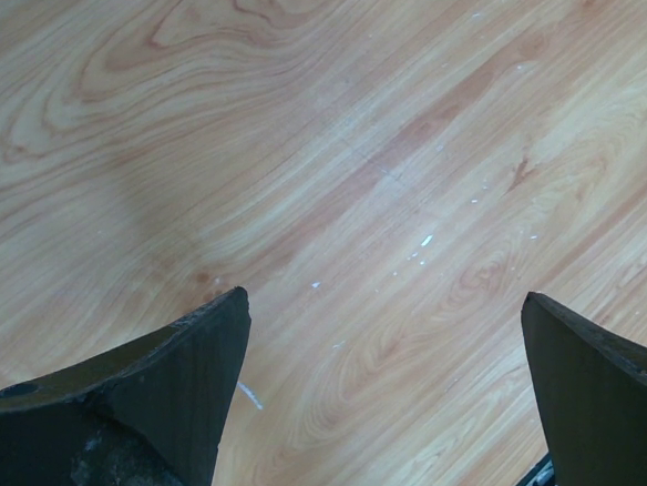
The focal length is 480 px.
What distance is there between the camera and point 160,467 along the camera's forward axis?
0.315 ft

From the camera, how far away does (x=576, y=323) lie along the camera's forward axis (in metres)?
0.107

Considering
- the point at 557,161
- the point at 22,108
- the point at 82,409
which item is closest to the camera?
the point at 82,409

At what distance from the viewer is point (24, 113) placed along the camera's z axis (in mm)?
215

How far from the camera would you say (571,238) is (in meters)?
0.308

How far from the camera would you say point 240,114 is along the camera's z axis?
0.236 metres

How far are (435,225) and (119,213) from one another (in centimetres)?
16.5

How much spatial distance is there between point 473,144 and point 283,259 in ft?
0.420

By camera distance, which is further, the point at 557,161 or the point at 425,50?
the point at 557,161

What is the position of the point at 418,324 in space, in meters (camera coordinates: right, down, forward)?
(0.059, 0.050, 0.291)

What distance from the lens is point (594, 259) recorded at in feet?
1.046

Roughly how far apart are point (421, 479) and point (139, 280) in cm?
22.5

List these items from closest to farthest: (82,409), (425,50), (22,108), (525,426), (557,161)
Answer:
(82,409)
(22,108)
(425,50)
(557,161)
(525,426)

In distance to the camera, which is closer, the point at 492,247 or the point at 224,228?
the point at 224,228

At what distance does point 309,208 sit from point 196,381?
6.03 inches

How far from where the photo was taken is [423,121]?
0.857 feet

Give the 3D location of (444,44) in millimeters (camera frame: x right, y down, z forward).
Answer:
(66, -108, 254)

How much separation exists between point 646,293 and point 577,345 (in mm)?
312

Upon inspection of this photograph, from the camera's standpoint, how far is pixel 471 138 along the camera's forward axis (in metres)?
0.271

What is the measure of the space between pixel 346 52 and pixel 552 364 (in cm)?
18.5

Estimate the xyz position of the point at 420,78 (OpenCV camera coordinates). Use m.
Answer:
(0.053, -0.089, 0.255)

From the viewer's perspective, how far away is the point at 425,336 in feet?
0.966

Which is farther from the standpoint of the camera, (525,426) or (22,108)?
(525,426)
